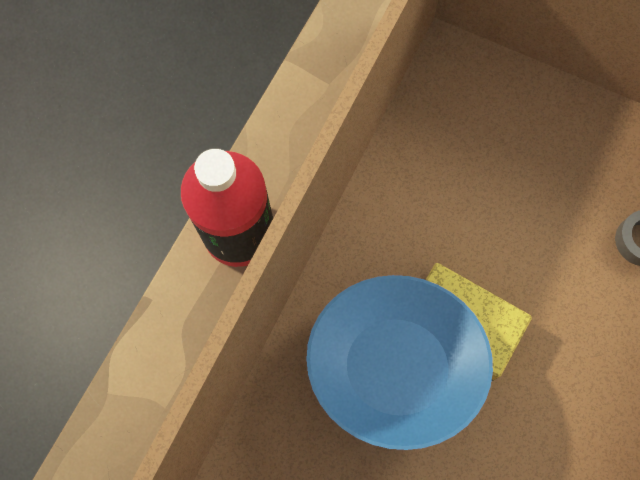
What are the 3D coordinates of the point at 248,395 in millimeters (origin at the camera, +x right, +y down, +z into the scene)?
(-64, 139, 707)

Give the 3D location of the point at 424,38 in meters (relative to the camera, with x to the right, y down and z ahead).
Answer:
(0.107, -0.206, 0.808)

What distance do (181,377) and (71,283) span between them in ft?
2.983

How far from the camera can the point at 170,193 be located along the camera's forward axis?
1.600m

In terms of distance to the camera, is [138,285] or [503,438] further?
[138,285]

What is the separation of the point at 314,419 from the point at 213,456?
9.4 centimetres

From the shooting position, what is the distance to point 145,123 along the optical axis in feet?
5.400

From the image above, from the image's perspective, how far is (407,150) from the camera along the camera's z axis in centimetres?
77.3

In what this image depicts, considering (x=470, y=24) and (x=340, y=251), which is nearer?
(x=340, y=251)

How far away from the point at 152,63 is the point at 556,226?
116.2cm

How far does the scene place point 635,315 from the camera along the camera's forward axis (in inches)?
28.42

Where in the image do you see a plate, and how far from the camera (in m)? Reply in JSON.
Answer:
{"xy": [399, 362], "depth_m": 0.669}

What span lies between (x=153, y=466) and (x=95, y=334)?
1.040 metres

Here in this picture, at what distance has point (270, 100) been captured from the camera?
0.794 metres

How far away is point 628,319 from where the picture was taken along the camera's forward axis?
28.38 inches

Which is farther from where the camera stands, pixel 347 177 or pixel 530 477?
pixel 347 177

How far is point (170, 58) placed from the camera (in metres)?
1.689

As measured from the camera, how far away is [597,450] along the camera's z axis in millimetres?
688
